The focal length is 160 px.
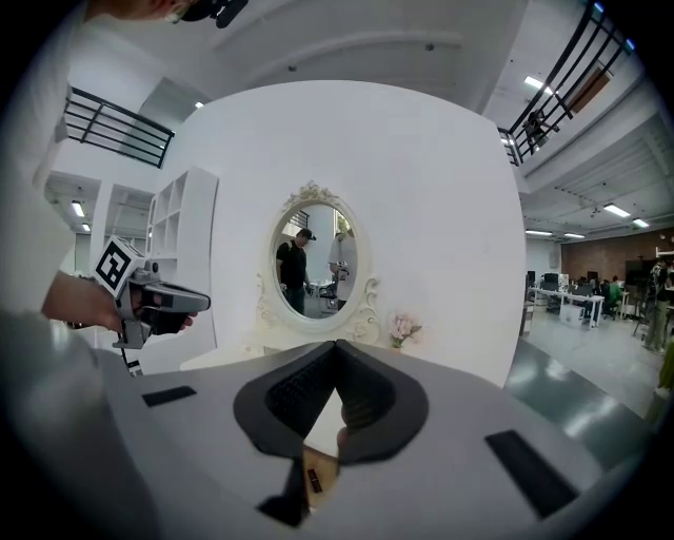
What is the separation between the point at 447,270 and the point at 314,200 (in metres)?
0.65

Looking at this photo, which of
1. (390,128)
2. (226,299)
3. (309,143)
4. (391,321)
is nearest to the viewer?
(391,321)

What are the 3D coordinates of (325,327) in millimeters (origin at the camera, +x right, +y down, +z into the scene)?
(-59, 269, 697)

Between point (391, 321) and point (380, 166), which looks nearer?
point (391, 321)

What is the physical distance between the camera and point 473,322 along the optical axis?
0.54m

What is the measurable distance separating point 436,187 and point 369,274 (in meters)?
0.48

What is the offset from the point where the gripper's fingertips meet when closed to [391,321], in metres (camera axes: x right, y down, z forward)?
(0.195, 0.139, 0.439)

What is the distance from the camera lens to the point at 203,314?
93.5cm

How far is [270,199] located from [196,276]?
756mm

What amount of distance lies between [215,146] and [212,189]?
1.778 feet

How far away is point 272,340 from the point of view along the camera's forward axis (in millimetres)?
707

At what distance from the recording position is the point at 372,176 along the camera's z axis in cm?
64.7

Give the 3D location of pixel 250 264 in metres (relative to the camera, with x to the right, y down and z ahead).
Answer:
(-0.515, -0.022, 0.856)

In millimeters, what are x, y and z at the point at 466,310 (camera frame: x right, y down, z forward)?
(530, 178, 552)

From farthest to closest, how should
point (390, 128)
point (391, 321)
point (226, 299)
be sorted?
point (226, 299) → point (390, 128) → point (391, 321)

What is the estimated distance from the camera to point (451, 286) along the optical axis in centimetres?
57.0

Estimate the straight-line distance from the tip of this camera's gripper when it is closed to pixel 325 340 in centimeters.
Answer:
66.6

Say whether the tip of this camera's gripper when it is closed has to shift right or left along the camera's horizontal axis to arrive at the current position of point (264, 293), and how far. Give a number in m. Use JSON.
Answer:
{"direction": "left", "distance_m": 0.385}

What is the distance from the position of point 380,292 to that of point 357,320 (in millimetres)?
153

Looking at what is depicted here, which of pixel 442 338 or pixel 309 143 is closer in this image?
pixel 442 338

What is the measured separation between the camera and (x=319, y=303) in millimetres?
760

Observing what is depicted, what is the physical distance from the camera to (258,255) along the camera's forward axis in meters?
0.83

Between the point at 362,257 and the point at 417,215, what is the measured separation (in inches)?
11.35

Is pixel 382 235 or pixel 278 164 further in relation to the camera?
pixel 278 164

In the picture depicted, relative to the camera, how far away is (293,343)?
2.274 feet

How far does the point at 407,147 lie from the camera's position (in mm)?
599

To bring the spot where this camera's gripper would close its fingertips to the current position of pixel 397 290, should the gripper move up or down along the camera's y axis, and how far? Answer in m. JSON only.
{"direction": "down", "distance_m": 0.040}
